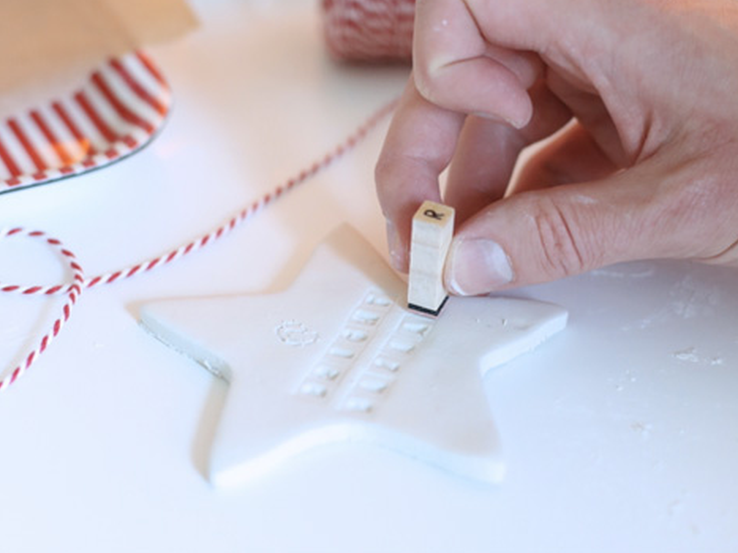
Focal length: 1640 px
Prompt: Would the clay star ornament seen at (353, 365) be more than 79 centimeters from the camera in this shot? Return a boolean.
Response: false

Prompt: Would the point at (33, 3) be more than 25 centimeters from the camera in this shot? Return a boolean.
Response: true

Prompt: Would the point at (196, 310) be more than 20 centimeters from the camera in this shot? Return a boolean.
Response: true

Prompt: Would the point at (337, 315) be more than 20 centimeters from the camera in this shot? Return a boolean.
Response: true

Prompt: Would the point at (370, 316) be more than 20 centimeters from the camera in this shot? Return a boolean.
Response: true

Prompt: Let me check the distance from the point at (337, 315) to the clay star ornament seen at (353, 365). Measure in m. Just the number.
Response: 0.018

